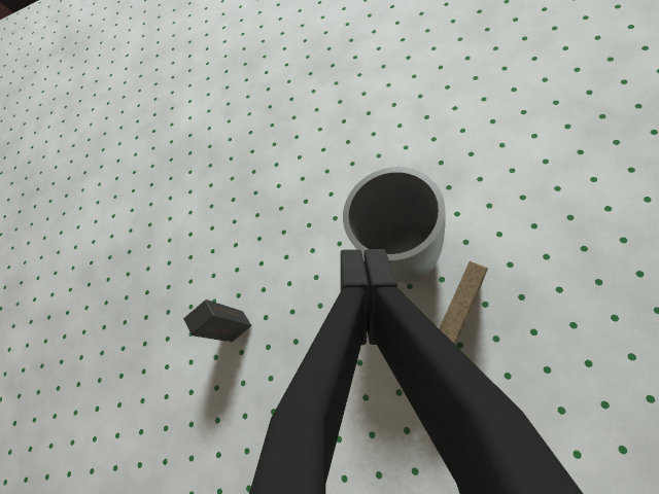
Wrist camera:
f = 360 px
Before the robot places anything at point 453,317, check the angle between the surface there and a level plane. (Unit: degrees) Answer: 0 deg.
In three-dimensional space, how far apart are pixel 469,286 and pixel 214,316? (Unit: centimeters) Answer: 16.0 cm.
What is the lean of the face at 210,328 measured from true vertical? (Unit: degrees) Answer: 0 deg.
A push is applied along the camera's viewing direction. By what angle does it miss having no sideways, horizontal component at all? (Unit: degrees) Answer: 26 deg.
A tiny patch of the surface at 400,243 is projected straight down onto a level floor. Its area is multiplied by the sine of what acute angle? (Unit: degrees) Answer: 90 deg.
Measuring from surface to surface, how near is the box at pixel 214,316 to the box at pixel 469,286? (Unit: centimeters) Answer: 13.6 cm.
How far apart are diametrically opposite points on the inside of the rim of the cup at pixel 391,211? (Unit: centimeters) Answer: 4.8 cm.
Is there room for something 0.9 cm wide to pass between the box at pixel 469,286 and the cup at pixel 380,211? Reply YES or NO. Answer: YES.
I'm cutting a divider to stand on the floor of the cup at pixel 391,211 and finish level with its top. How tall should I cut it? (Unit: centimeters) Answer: 7.6 cm.
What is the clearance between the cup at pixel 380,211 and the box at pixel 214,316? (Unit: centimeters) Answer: 10.4 cm.
